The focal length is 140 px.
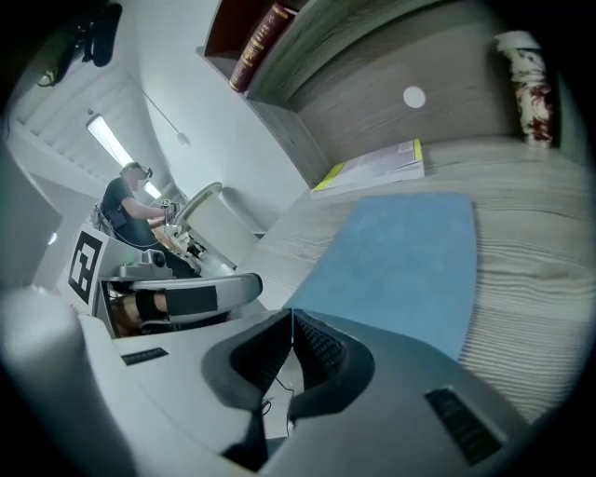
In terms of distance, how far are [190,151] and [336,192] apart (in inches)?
56.19

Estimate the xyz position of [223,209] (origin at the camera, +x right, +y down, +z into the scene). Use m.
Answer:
(-0.507, -0.216, 0.902)

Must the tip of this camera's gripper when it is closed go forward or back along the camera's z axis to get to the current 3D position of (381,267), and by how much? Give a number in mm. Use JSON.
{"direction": "forward", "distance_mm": 22}

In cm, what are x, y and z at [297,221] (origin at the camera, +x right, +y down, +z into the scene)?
(0.3, -4.5, 32.9)

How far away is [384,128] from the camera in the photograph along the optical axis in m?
0.262

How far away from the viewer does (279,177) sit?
0.694m

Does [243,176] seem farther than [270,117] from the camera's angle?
Yes

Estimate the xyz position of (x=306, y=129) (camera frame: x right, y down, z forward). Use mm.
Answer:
(34, -350, 375)

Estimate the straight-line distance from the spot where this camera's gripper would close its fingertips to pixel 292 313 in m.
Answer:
0.008

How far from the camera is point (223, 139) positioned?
0.661 meters

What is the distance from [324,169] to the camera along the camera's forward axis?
421 mm

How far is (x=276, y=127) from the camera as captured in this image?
0.320 meters

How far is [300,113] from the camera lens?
343mm

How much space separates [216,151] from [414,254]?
113.0 centimetres

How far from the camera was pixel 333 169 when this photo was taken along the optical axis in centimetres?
40.6

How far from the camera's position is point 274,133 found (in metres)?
0.320

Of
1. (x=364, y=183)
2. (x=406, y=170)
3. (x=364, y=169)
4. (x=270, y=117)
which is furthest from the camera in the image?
(x=270, y=117)

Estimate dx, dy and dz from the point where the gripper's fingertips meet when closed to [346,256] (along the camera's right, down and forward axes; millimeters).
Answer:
(65, -34, 48)

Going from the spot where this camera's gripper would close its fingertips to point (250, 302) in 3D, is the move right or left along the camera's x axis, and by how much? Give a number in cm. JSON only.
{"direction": "left", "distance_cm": 3.2}

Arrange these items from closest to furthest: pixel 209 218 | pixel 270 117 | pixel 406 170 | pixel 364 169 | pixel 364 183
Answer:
pixel 406 170 → pixel 364 183 → pixel 364 169 → pixel 270 117 → pixel 209 218

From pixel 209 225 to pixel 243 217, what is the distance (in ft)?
2.249

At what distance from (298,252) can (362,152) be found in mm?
352

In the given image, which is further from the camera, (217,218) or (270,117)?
(217,218)

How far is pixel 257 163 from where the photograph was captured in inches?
27.36

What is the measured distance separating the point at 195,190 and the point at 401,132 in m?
2.474

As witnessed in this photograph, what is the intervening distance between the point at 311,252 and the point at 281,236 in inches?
5.10

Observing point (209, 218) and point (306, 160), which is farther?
point (209, 218)
